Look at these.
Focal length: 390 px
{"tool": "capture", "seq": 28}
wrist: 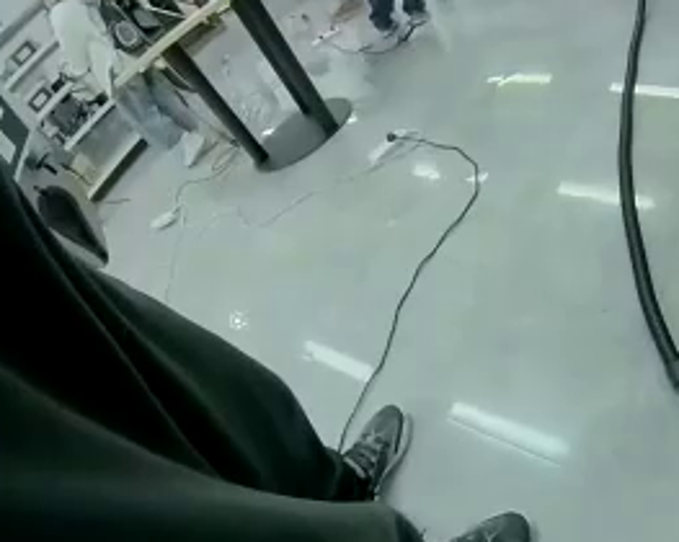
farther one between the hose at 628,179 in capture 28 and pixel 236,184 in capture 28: pixel 236,184 in capture 28
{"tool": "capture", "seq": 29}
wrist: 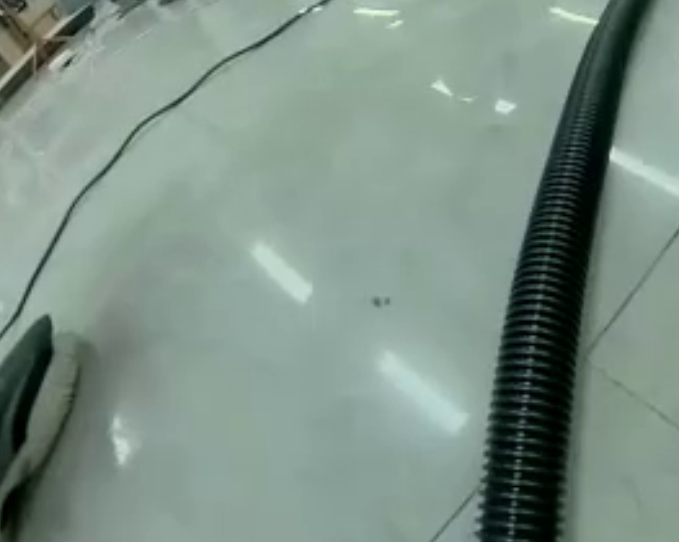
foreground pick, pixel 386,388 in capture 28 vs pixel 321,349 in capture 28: pixel 386,388 in capture 28
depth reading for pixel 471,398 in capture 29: 0.6 ft
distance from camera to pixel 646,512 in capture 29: 0.4 ft
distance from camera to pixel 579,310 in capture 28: 2.4 ft
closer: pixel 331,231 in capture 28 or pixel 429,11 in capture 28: pixel 331,231 in capture 28
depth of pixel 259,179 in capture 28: 6.6 ft
